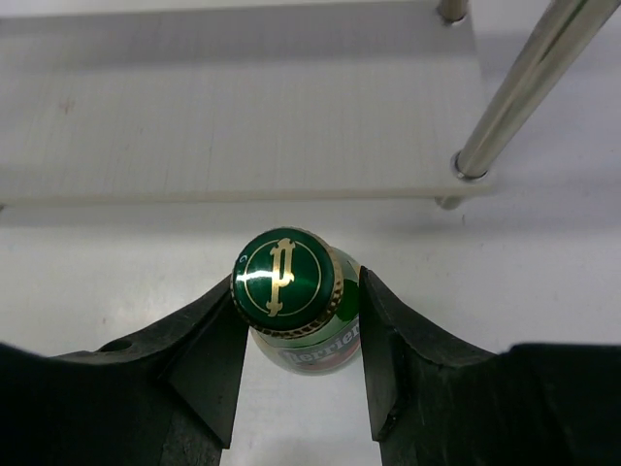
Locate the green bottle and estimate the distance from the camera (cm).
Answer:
[283, 275], 11.2 cm

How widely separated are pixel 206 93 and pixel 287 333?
28.4cm

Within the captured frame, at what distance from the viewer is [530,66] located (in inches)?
7.58

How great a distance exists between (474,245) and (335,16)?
0.823 ft

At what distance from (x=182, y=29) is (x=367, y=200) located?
24.0cm

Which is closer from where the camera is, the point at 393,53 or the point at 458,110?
the point at 458,110

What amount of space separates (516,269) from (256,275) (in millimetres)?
303

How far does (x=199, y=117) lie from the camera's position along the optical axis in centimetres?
32.9

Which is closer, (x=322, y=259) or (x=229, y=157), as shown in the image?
(x=322, y=259)

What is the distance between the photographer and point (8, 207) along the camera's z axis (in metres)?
0.383

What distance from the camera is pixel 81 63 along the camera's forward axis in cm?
35.3

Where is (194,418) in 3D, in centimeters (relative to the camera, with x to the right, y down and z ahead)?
(-2.6, 4.0, 8.1)

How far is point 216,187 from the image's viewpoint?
30.8 centimetres

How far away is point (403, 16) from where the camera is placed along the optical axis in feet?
1.165

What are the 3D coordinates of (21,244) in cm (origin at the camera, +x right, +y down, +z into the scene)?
(-29.1, 1.3, 37.0)

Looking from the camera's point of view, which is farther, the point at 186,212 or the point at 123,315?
the point at 186,212

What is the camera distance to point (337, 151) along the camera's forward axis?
0.313 meters

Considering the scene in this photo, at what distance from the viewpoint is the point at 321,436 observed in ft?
1.007
